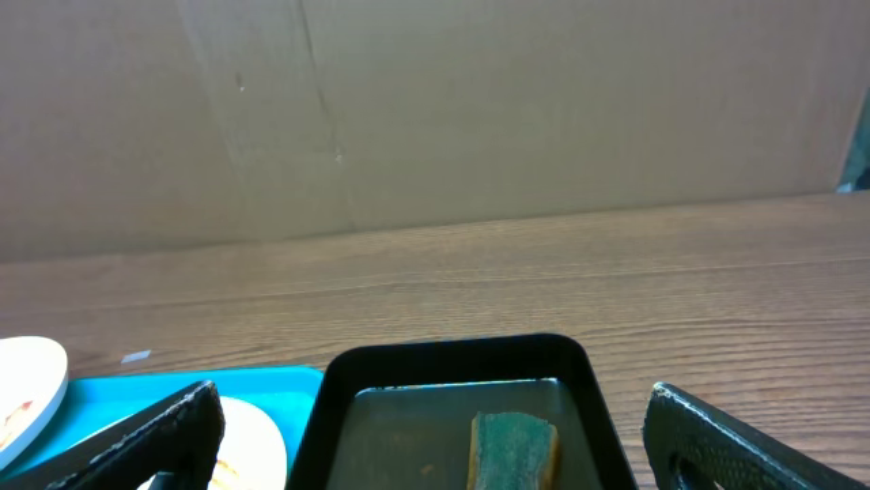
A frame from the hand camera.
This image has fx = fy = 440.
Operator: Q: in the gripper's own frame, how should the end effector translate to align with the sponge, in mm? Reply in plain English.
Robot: Before approaching the sponge, the arm must first move 49 mm to the right and 144 mm down.
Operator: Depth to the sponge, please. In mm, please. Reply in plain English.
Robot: The sponge sits 262 mm from the camera.
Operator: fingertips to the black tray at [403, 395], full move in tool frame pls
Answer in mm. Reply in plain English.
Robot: Using the gripper's own axes, the move from the fingertips to the black tray at [403, 395] is 23 mm to the left, 178 mm down and 191 mm forward.
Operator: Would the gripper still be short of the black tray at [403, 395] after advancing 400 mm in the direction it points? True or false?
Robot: false
